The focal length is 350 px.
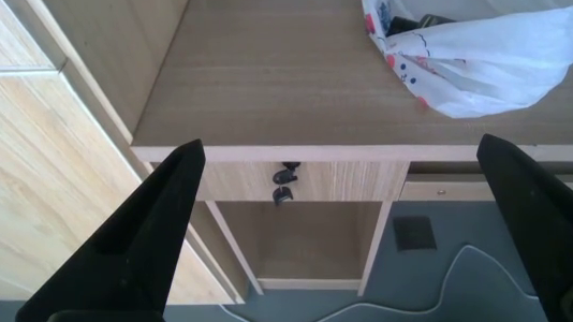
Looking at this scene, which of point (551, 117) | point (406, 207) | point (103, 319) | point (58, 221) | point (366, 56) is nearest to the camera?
point (103, 319)

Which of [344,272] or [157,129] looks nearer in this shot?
[157,129]

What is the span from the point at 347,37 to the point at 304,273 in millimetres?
580

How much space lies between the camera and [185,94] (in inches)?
17.59

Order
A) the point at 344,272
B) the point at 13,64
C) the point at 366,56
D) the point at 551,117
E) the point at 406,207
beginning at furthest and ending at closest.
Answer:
the point at 406,207 > the point at 344,272 > the point at 366,56 > the point at 551,117 > the point at 13,64

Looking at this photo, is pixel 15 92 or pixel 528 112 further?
pixel 528 112

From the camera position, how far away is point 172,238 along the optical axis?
103mm

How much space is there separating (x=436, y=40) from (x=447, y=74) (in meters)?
0.040

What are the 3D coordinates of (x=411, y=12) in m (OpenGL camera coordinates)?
(0.178, 0.210, -0.501)

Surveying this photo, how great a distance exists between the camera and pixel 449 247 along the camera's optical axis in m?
1.016

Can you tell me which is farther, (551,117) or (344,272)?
(344,272)

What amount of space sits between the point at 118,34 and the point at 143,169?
151 mm

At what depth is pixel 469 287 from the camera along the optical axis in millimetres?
952

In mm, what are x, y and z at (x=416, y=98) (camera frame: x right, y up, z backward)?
(156, 75, -420)

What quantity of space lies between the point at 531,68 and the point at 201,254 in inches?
21.88

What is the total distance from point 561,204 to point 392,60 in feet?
1.241

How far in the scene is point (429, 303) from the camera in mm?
935

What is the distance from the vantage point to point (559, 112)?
0.398 metres

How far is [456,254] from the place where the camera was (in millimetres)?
1003

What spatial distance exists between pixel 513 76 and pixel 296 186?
0.270 metres

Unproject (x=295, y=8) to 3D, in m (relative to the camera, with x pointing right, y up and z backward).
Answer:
(0.015, 0.231, -0.546)

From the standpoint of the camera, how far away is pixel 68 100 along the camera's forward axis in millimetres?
344

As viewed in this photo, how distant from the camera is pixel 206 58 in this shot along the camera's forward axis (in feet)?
1.591
